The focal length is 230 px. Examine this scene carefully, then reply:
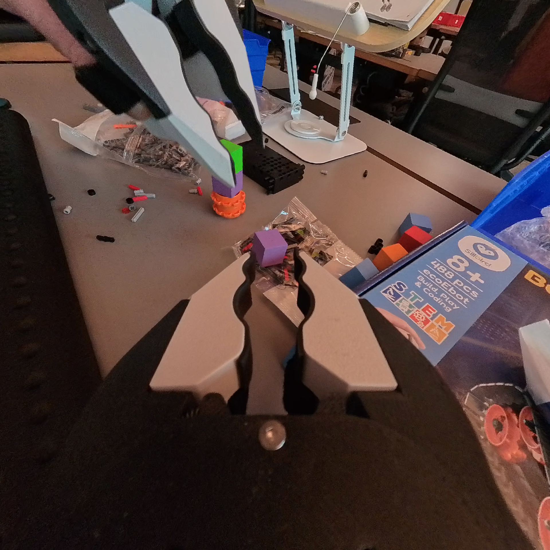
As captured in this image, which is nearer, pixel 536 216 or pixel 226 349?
pixel 226 349

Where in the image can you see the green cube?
(235, 155)

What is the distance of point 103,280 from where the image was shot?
0.704ft

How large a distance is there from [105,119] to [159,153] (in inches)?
3.69

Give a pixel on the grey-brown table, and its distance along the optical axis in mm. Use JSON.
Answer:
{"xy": [166, 267], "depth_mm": 232}

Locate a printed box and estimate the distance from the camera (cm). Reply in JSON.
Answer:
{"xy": [446, 298], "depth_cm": 17.3}

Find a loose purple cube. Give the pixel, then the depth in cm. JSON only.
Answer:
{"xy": [269, 246], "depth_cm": 21.4}

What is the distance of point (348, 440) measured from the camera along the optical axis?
0.159 ft

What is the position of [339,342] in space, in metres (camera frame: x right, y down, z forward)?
(0.021, 0.022, 0.075)

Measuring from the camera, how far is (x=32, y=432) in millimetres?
128

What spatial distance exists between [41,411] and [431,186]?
536 mm

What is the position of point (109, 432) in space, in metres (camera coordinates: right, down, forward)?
(-0.038, 0.036, 0.053)

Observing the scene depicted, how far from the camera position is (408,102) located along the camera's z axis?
1.98 meters

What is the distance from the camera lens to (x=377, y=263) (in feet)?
0.85

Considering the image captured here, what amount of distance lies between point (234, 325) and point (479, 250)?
0.808ft

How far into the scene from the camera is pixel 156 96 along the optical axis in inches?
4.71

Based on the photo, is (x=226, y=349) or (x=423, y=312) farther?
(x=423, y=312)

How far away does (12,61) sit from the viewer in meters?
0.52

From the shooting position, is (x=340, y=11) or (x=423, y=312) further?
(x=340, y=11)

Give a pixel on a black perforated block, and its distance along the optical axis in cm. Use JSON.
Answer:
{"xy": [276, 172], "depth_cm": 32.2}

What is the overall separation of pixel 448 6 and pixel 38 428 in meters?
5.09

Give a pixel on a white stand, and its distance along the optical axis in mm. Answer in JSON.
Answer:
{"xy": [321, 140], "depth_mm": 454}

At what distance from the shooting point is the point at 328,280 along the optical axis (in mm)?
105
